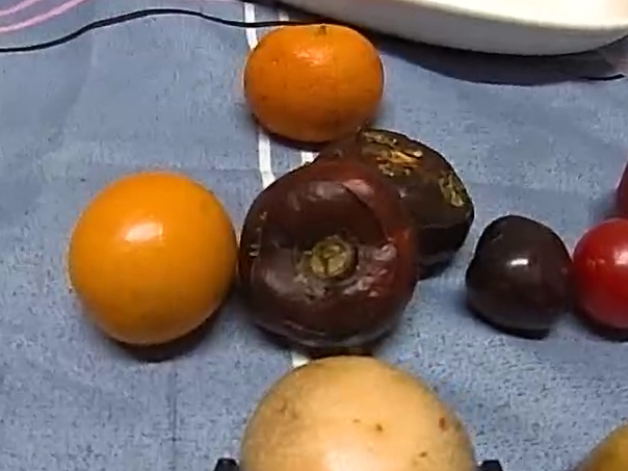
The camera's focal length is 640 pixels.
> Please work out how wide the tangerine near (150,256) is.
Roughly 36mm
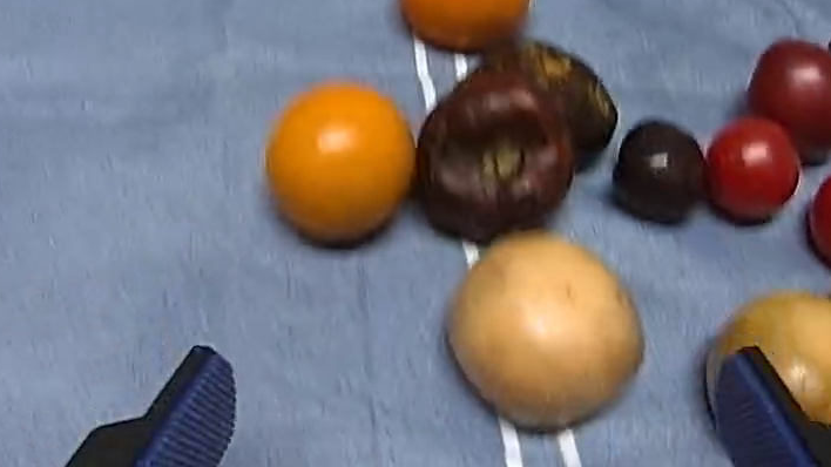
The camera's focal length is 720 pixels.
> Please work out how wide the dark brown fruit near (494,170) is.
Roughly 44mm
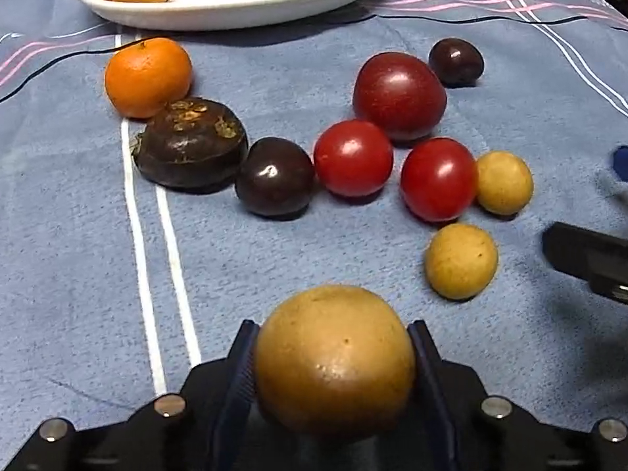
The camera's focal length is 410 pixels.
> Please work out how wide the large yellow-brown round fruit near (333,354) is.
Roughly 42mm
